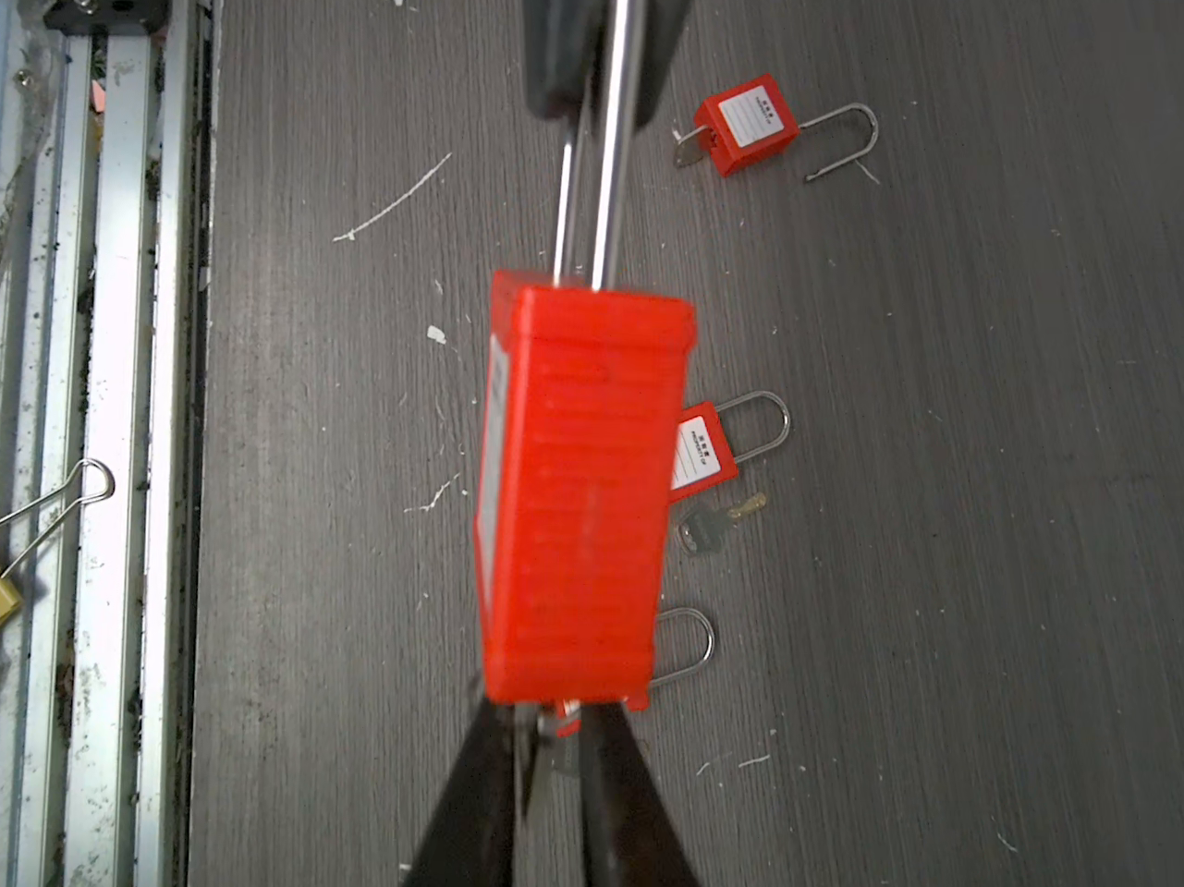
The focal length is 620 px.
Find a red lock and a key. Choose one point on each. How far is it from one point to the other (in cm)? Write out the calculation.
Red lock: pixel (589, 352), depth: about 6.5 cm
Key: pixel (706, 528), depth: about 32.8 cm
Gap across the image: about 11.6 cm
Depth gap = 32.8 - 6.5 = 26.3 cm
Distance = sqrt(gap across the image^2 + depth gap^2) = sqrt(11.6^2 + 26.3^2) = 28.7 cm
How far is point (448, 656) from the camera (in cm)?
30.5
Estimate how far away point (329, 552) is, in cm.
30.8
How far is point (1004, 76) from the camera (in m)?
0.398
